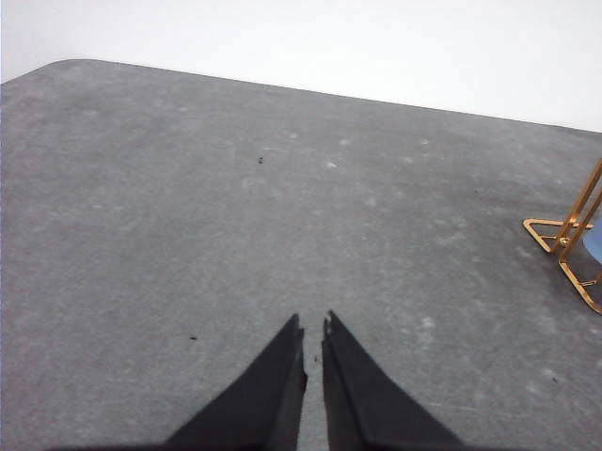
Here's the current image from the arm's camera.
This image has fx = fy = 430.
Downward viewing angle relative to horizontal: 34 deg
